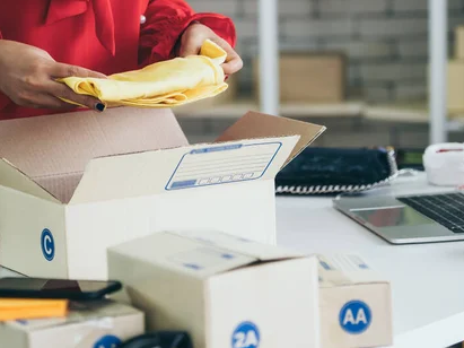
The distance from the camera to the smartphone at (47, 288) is 1.50 m.
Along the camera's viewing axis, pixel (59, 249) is 1.74 m out.
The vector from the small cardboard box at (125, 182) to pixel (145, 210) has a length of 0.05 m.
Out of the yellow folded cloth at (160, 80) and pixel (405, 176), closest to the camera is the yellow folded cloth at (160, 80).
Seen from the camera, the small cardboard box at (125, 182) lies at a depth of 1.73 m.
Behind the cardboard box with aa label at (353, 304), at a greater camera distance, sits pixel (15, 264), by 0.29 m.
